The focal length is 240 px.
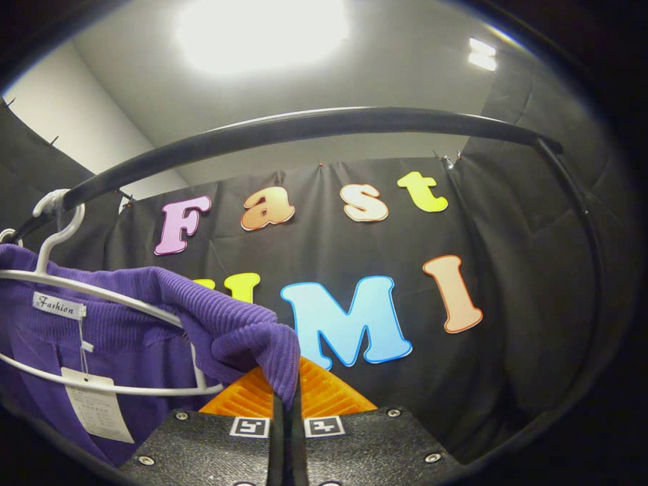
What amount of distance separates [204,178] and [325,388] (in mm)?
2813

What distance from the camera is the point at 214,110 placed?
161.8cm

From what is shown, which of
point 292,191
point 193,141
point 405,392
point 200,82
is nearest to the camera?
point 193,141

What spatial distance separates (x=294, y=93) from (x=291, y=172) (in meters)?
1.199

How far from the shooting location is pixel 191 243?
85.0cm

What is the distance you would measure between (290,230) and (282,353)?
76.9cm

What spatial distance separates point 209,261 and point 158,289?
0.710m

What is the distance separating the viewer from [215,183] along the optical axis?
1.092m

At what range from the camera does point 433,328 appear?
2.001ft

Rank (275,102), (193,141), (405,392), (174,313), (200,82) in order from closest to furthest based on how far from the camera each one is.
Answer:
(193,141)
(174,313)
(405,392)
(200,82)
(275,102)

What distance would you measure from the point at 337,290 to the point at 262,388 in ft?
2.008

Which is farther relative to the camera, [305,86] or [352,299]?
[305,86]

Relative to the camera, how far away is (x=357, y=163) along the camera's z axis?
115.0 centimetres

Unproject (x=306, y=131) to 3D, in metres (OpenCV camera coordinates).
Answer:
(-0.007, -0.064, 0.105)

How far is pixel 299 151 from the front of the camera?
7.338 ft

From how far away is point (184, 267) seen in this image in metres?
0.772

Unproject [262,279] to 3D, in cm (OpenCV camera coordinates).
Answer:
(-19.9, 13.8, 72.7)

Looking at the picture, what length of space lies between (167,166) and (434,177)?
3.971ft

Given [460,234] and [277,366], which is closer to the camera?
[277,366]

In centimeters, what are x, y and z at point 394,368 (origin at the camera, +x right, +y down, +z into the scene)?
(21.7, 39.4, 54.4)

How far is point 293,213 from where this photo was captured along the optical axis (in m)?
0.924

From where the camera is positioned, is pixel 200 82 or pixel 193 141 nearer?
pixel 193 141

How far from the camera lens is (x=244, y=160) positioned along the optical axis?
223.3 cm
